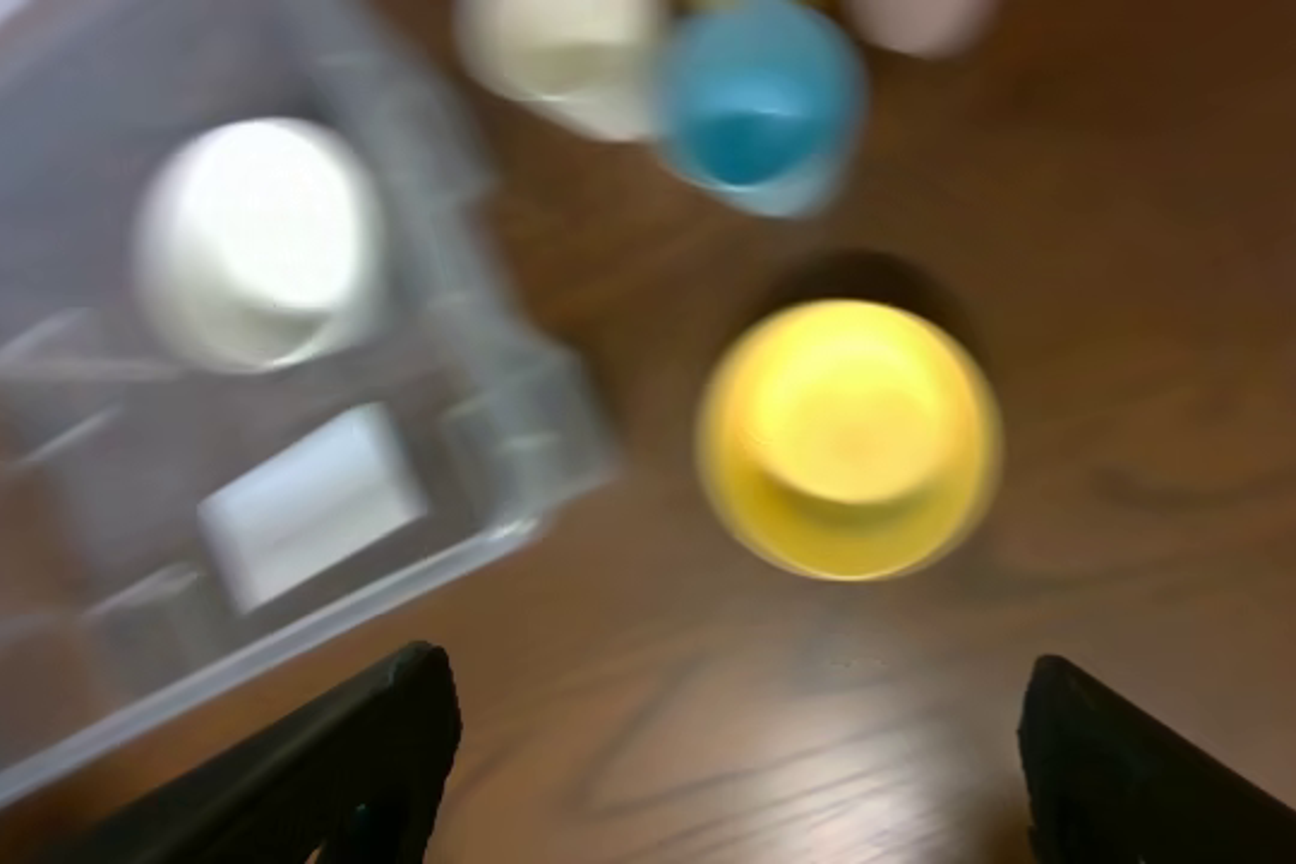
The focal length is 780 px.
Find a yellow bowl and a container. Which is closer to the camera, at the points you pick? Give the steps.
Yellow bowl: pixel (848, 438), depth ~ 37.2 cm
Container: pixel (169, 430), depth ~ 45.4 cm
Compare the depths: 37.2 < 45.4
Answer: yellow bowl
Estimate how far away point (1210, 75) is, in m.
0.340
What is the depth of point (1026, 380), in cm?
35.7
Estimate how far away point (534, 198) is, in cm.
40.8
